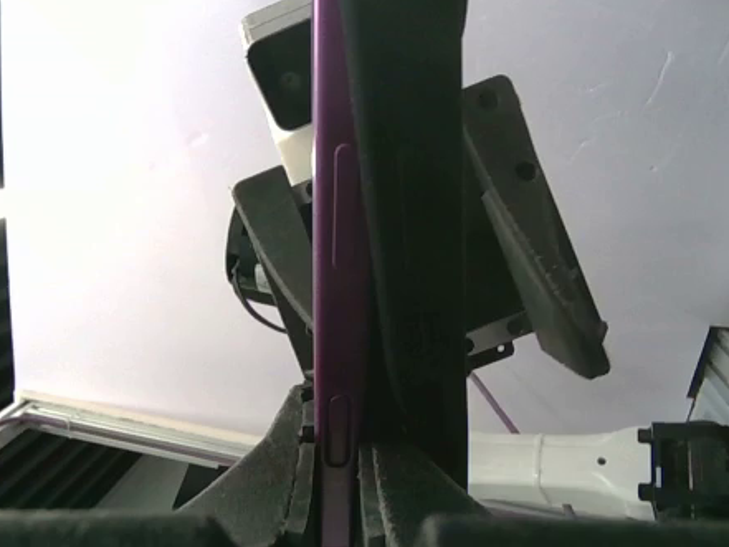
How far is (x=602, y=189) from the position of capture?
0.759 meters

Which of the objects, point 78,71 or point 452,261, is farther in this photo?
point 78,71

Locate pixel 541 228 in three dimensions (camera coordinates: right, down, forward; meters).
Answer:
(0.054, -0.013, 0.199)

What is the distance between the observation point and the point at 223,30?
2.510 ft

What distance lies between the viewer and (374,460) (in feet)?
0.321

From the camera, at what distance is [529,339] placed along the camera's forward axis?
820 millimetres

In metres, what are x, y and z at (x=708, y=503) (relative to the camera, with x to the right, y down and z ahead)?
(0.253, 0.169, 0.469)

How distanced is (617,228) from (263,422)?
1.727 ft

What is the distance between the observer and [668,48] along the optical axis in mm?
711

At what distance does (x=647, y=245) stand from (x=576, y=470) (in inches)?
13.78

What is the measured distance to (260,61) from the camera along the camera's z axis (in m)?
0.247

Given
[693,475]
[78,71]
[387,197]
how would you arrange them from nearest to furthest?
1. [387,197]
2. [693,475]
3. [78,71]

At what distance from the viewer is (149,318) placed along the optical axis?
0.883 m

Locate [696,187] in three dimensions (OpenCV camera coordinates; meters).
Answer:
(0.373, -0.096, 0.741)

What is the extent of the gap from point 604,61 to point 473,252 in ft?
1.871

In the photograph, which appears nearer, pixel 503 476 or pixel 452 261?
pixel 452 261

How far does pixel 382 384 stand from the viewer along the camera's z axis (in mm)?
108

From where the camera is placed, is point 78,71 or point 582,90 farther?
point 78,71

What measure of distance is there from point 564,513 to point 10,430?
757mm

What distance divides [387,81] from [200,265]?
2.591ft

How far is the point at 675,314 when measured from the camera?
30.82 inches

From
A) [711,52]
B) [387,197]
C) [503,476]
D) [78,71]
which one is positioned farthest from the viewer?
[78,71]

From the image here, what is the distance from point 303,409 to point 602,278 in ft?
2.382
